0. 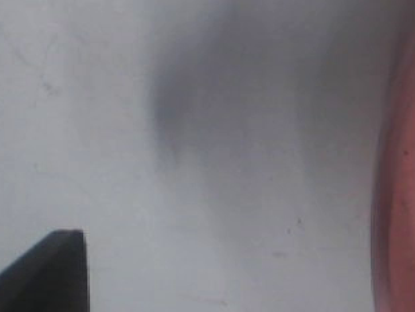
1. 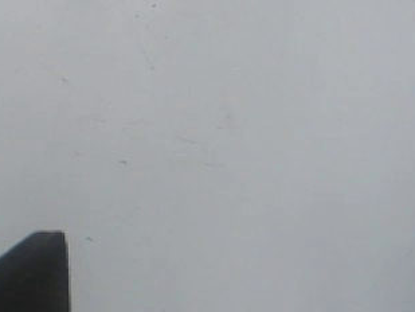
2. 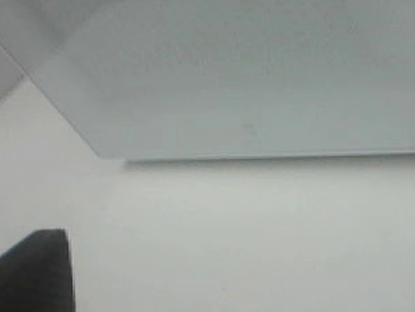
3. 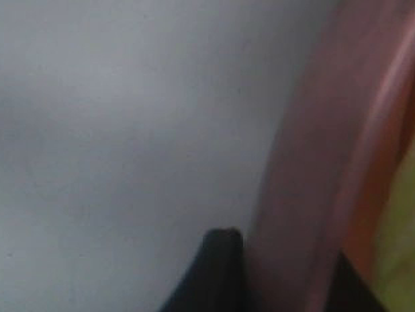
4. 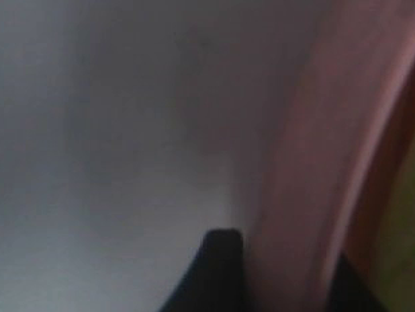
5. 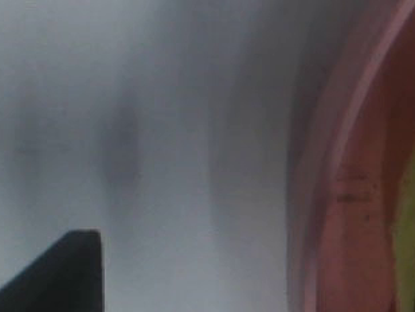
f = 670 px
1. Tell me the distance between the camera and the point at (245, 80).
The camera is 15.8 centimetres from the point at (245, 80).
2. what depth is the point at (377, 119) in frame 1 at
It's roughly 44.6 centimetres from the lens.
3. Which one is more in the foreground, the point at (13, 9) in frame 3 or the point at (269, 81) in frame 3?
The point at (13, 9) in frame 3 is closer.
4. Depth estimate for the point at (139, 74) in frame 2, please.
I'd estimate 43.7 centimetres.
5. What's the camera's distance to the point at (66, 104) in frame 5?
It's about 14.9 centimetres away.
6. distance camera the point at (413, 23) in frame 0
15.7 centimetres from the camera.
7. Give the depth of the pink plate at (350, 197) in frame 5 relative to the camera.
About 16.4 centimetres from the camera.
